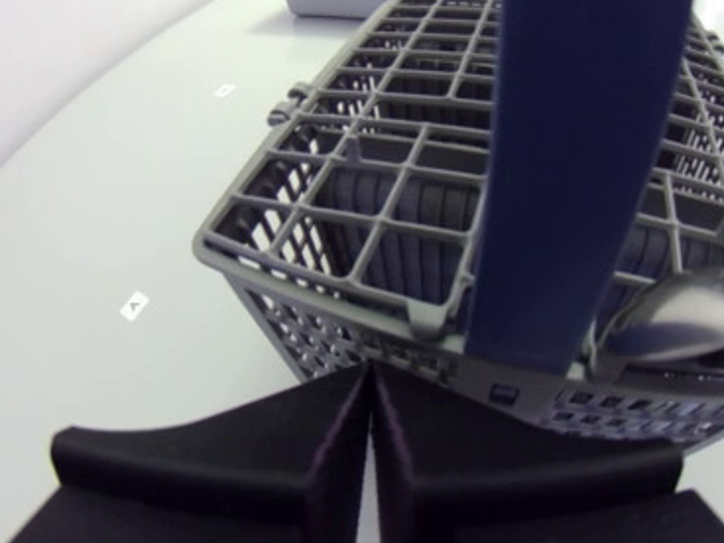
[request] Between pixel (178, 54) and pixel (150, 298), what's closest to the camera? Tell me briefly.
[reply] That's pixel (150, 298).
[request] Is the gap between the camera and pixel (180, 384) smaller than 36 cm? (Y/N)
[reply] Y
[request] How far from the camera would you say pixel (56, 93) is? A rough figure will do. Tell me briefly.
[reply] I'd estimate 45 cm.
[request] Say whether pixel (211, 36) is located less than 100 cm from the camera that shot this. (Y/N)
[reply] Y
